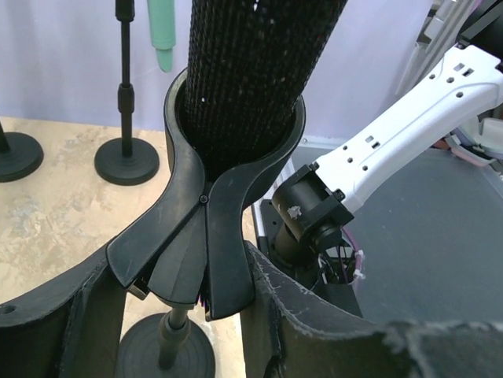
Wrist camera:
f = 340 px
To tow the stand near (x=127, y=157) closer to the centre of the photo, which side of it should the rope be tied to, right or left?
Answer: right
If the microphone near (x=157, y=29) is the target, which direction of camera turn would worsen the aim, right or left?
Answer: right
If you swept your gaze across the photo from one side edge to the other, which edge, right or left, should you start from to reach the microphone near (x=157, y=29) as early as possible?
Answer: left
